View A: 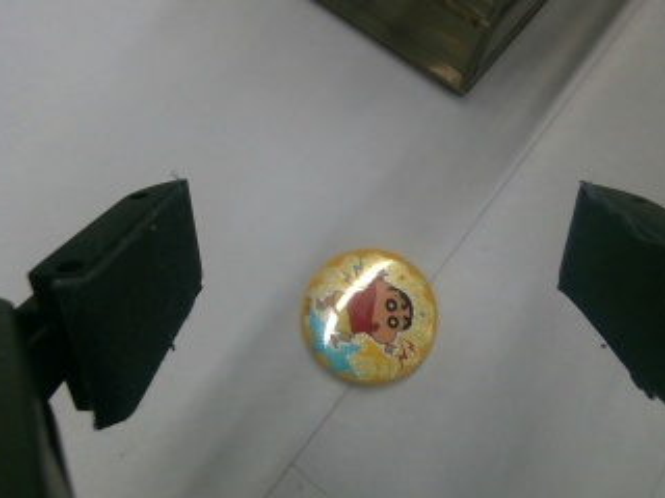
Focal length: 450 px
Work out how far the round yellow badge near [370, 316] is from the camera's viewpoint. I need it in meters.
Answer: 0.143 m
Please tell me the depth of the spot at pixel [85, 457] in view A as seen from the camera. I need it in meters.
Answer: 0.137 m
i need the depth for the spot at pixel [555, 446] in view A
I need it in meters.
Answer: 0.136 m
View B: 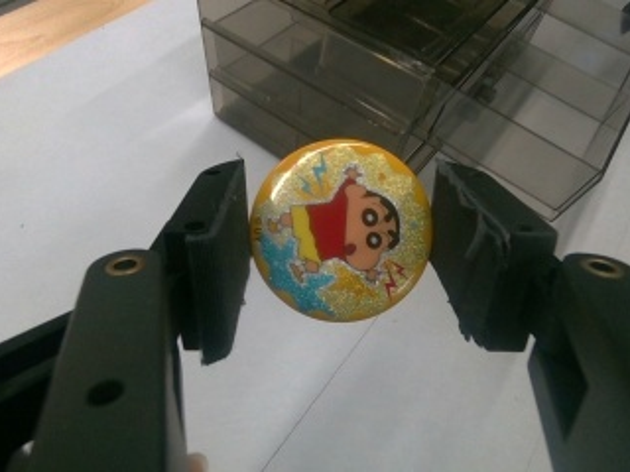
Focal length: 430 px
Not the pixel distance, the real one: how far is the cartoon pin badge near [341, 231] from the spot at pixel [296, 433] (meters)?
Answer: 0.131 m
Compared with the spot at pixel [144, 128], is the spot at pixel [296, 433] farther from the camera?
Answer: no
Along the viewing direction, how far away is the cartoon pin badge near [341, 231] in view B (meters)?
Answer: 0.096 m
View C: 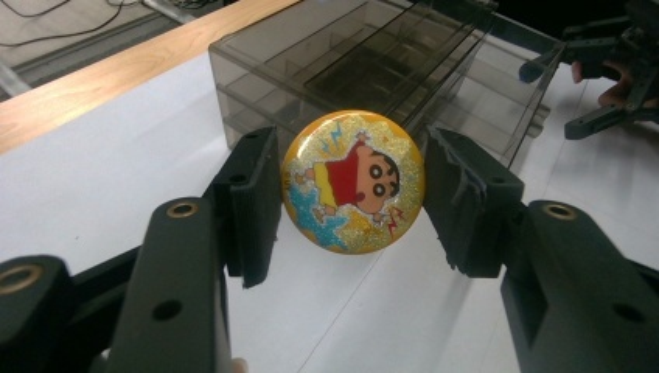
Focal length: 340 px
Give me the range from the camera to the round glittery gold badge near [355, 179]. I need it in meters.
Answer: 0.102 m
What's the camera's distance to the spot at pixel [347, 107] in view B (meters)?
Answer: 0.210 m
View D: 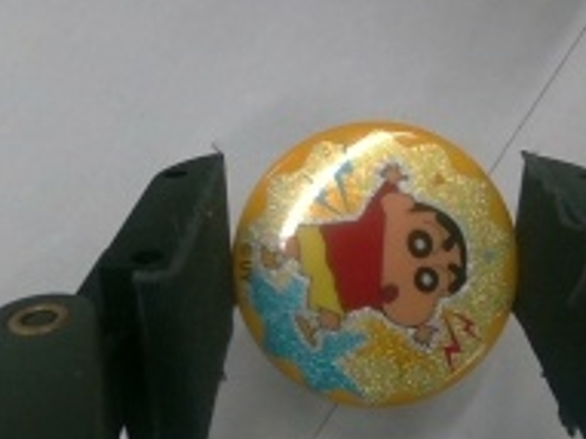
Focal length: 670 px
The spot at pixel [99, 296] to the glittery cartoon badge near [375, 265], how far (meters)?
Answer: 0.036 m
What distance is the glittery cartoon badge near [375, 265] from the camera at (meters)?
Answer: 0.091 m
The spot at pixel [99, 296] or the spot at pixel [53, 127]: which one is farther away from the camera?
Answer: the spot at pixel [53, 127]
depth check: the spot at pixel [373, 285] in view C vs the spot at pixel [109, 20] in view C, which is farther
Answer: the spot at pixel [109, 20] in view C
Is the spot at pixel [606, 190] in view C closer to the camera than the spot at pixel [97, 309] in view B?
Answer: no
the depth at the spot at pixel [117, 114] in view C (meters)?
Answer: 0.325 m
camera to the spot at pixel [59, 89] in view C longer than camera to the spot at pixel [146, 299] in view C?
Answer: yes
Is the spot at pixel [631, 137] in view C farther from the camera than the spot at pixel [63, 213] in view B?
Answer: yes
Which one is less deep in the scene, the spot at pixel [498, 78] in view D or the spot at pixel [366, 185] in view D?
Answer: the spot at pixel [366, 185] in view D
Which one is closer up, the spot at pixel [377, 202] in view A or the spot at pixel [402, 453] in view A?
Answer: the spot at pixel [402, 453] in view A
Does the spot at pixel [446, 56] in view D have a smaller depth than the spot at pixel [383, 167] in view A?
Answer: yes
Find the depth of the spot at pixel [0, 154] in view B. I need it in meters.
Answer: 0.259 m
